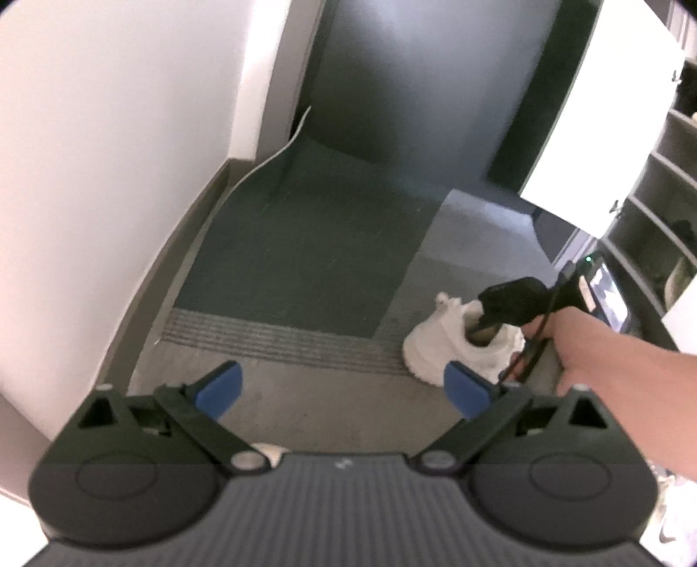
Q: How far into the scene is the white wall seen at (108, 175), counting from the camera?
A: Its depth is about 23.3 cm.
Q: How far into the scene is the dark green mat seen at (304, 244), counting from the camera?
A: Its depth is about 58.6 cm.
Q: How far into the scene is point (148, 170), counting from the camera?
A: Its depth is about 31.3 cm.
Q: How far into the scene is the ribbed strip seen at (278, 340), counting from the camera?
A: Its depth is about 42.3 cm.
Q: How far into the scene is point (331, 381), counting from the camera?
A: Its depth is about 40.0 cm.
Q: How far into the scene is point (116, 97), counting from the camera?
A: Its depth is about 19.9 cm.
